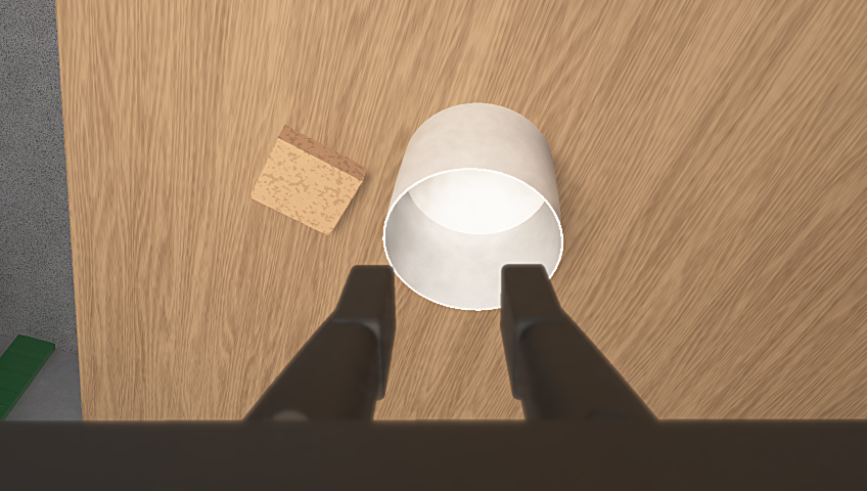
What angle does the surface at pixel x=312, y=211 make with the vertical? 90 degrees
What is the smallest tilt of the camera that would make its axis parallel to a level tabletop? 51 degrees
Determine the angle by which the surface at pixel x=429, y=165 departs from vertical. 0 degrees
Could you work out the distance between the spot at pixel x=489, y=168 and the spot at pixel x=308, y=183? 16 cm
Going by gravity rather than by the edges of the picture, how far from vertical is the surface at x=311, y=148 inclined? 1 degree
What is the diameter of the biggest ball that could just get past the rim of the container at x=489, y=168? 11 cm
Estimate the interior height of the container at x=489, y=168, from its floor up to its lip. 8 cm
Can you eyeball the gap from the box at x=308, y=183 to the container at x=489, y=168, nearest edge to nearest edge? 3 cm
